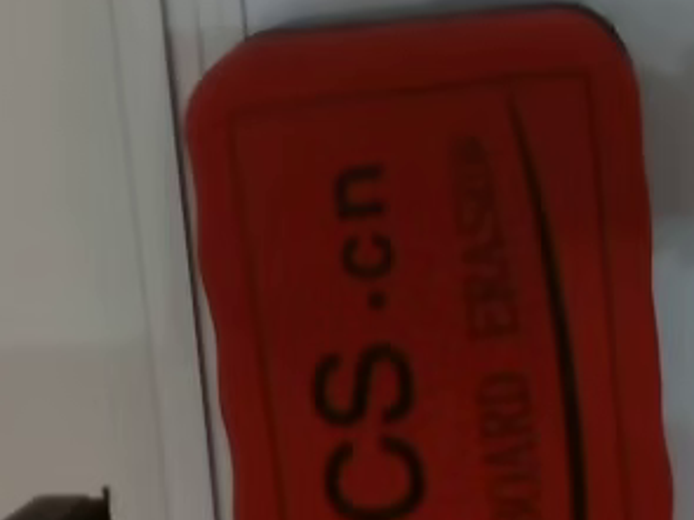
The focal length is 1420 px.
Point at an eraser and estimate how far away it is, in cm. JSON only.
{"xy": [436, 389], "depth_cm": 17.5}
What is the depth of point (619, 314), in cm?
17.6
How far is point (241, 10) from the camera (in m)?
0.184
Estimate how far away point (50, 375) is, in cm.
19.1
